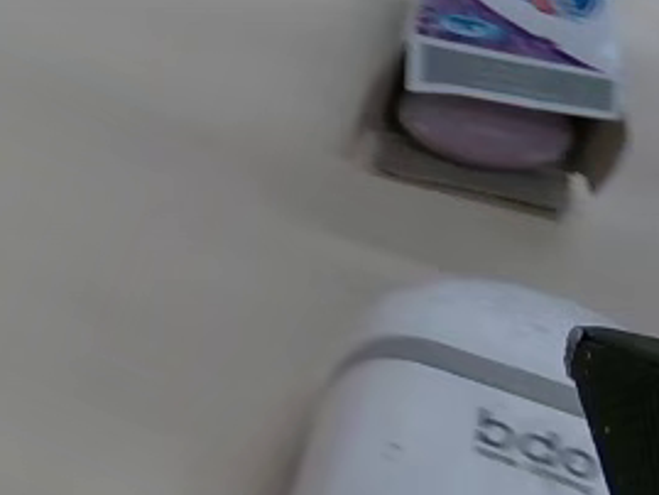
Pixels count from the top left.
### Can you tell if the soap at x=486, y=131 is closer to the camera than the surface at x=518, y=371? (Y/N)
N

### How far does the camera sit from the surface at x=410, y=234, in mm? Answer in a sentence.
Looking through the camera, the surface at x=410, y=234 is about 263 mm away.

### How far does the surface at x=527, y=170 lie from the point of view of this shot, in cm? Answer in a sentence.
Measured from the camera, the surface at x=527, y=170 is 29.0 cm away.

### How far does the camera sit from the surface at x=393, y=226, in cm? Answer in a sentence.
From the viewpoint of this photo, the surface at x=393, y=226 is 26.3 cm away.

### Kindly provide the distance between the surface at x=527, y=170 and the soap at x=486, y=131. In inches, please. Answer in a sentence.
As the crow flies, the surface at x=527, y=170 to the soap at x=486, y=131 is 0.9 in.

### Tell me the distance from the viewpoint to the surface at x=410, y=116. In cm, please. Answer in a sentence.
The distance from the camera to the surface at x=410, y=116 is 27.8 cm.

